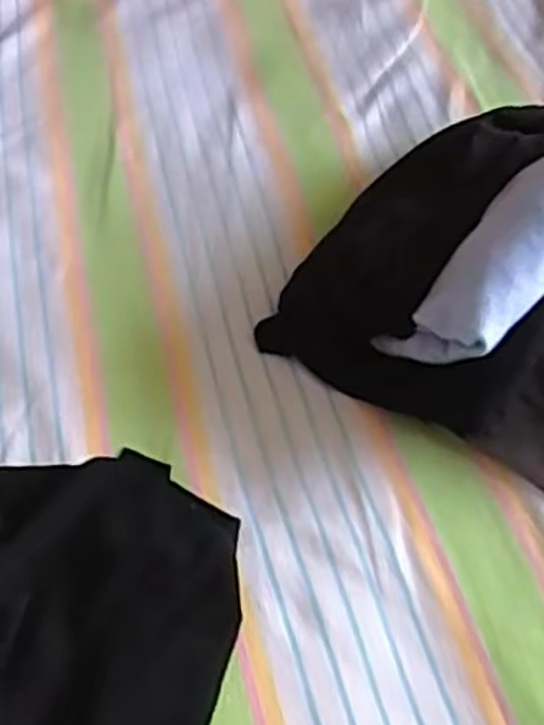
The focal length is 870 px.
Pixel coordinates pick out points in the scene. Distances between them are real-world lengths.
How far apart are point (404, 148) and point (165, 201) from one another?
0.23 metres

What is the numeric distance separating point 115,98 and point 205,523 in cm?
49.8

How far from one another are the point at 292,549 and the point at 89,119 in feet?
1.61

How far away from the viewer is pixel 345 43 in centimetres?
93.7

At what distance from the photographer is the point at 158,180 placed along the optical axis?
31.68 inches

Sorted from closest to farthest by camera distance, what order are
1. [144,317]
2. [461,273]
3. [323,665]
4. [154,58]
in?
1. [323,665]
2. [461,273]
3. [144,317]
4. [154,58]

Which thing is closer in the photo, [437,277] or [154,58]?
[437,277]

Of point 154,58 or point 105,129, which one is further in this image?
point 154,58

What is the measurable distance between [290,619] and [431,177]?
37.3 cm

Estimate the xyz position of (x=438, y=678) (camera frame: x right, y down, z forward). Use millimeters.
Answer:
(102, 194, 534)

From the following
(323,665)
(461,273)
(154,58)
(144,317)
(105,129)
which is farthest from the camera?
(154,58)

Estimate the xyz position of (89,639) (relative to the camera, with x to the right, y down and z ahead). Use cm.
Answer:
(-11.0, 16.6, 51.2)

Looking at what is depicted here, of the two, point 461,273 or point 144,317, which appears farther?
point 144,317

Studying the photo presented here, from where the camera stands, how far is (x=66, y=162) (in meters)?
0.80

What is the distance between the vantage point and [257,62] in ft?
3.02

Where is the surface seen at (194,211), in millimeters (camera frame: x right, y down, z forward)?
(-71, -135, 787)

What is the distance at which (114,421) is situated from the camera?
2.060ft

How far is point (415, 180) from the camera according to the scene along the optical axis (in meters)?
0.73

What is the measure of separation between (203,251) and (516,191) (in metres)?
0.27

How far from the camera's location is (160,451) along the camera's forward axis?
0.63 meters

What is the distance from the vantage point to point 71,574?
1.739ft

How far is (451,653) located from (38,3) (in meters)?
0.80

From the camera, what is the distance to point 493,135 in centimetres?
71.5
